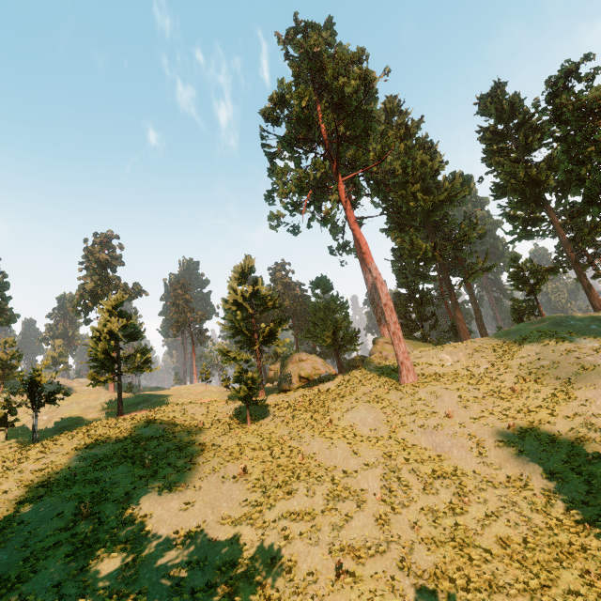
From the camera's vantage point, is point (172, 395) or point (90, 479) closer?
point (90, 479)

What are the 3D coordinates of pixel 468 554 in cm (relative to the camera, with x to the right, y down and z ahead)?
(702, 1065, 1259)

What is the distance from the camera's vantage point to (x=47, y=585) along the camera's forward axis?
479 inches

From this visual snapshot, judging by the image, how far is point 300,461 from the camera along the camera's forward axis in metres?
19.0

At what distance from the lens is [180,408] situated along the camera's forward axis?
105 feet

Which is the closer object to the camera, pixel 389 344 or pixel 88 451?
pixel 88 451

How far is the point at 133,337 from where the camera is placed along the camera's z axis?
117 ft

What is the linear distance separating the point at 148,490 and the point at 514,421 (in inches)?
928

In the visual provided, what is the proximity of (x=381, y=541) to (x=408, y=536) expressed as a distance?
4.40 feet

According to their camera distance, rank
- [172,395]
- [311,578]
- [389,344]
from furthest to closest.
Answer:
[389,344] → [172,395] → [311,578]

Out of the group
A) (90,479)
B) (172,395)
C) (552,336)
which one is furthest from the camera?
(172,395)

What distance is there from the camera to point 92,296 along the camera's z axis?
2330 inches

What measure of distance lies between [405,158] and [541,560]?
164 ft

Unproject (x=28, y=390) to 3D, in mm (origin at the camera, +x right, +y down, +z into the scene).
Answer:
(-25289, 8342, 27953)

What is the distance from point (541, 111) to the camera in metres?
28.4

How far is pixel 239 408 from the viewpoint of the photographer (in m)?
30.2

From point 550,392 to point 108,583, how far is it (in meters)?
28.3

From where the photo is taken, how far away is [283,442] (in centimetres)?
2161

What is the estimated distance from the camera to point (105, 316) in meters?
33.0

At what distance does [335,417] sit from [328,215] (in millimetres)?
18755

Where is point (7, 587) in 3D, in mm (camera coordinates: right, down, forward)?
(-11955, 11687, 12242)

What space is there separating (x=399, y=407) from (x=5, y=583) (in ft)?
77.4

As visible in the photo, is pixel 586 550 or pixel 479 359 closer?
pixel 586 550
